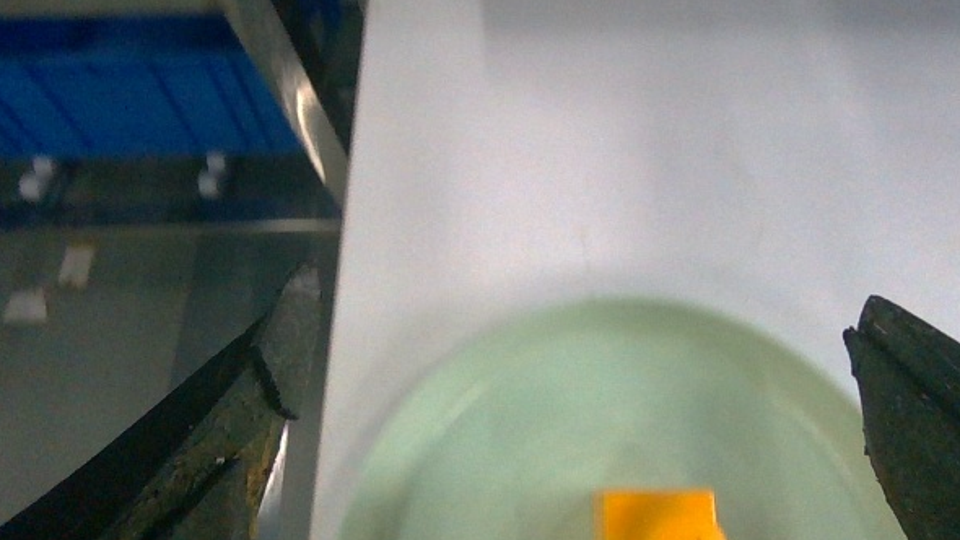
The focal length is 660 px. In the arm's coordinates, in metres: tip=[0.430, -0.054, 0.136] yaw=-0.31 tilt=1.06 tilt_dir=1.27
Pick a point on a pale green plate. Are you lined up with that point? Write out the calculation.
Pale green plate: at (586, 397)
Spot straight below the gripper: (563, 451)
Gap right in the image ≈ 0.008 m
Gap up in the image ≈ 0.017 m
Image right, in the arm's axes = (cos(yaw), sin(yaw)) = (cos(-0.31), sin(-0.31)) = (0.952, -0.305)
Image up, in the arm's axes = (-sin(yaw), cos(yaw)) = (0.305, 0.952)
Move = gap right * image right + gap up * image up = 0.008 * (0.952, -0.305) + 0.017 * (0.305, 0.952) = (0.013, 0.014) m
Target = tip + move = (0.430, -0.054) + (0.013, 0.014) = (0.443, -0.040) m
Distance to move = sqrt(0.013^2 + 0.014^2) = 0.019 m
Lined up (within 0.02 m)? 0.019 < 0.02, so yes
